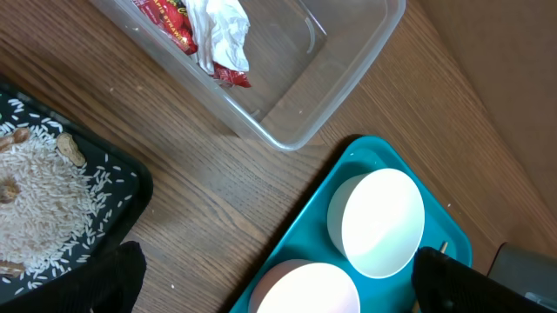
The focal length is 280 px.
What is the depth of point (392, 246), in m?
0.333
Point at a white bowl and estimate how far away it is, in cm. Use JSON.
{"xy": [305, 286], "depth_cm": 27.7}
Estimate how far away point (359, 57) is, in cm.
23.3
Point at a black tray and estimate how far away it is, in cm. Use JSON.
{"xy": [136, 186], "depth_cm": 24.1}
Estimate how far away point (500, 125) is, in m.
0.473
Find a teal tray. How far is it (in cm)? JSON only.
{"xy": [370, 156], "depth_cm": 35.2}
